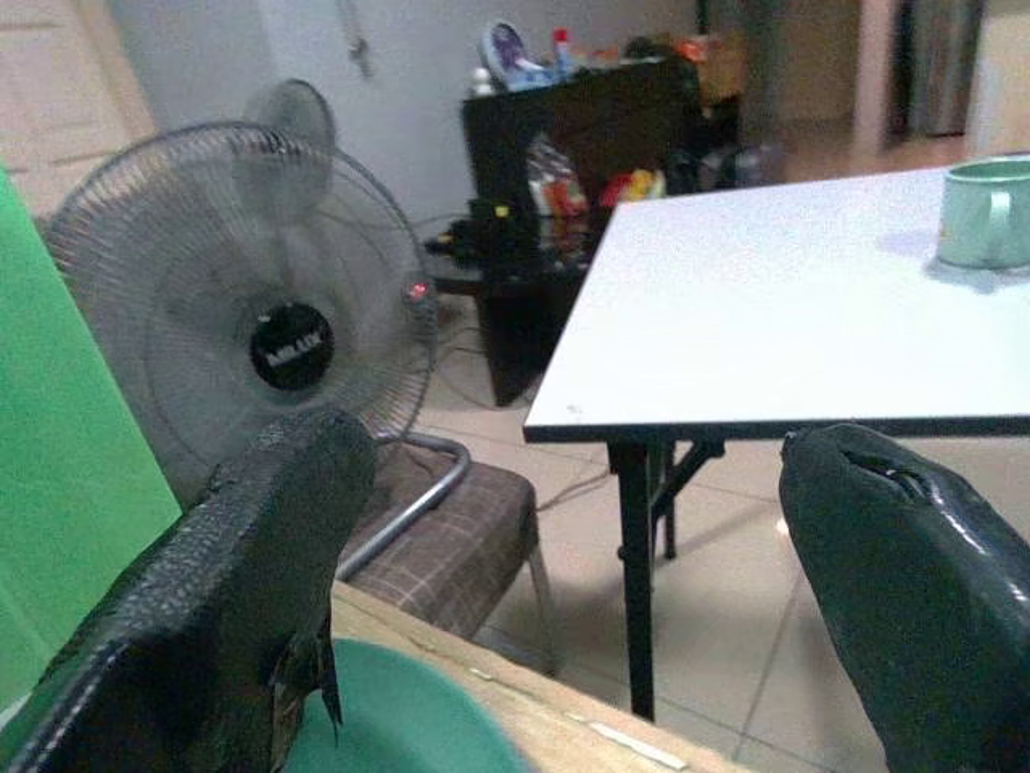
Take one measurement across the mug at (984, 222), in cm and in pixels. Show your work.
True size ≈ 9.4 cm
Opposite edges: (984, 160), (984, 268)
Apparent size = 268 - 160 = 108 px
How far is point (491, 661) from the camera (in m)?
0.289
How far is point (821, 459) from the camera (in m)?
0.088
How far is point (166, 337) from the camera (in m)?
0.607
